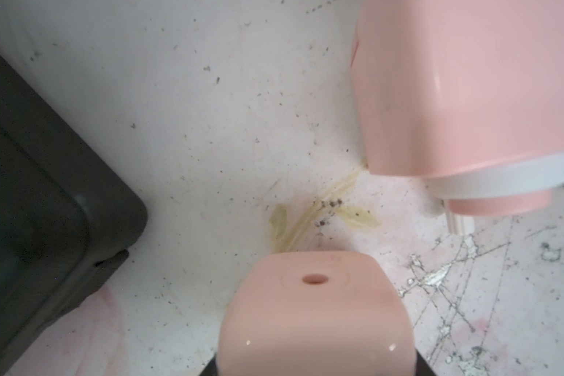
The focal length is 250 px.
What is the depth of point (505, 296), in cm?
14.0
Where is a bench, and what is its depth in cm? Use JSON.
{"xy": [237, 88], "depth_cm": 12.9}
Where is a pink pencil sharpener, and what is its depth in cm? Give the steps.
Pixel: (313, 334)
Edge pixels: (219, 340), (414, 340)
Size in pixels = 414 − 219 = 195 px
Real size ≈ 5.0 cm
Distance = focal length × real size ÷ size in pixels = 250 × 5.0 ÷ 195 = 6.4 cm
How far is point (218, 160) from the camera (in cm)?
13.3
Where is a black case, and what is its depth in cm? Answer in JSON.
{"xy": [28, 182], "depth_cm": 8.2}
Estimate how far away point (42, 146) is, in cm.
9.8
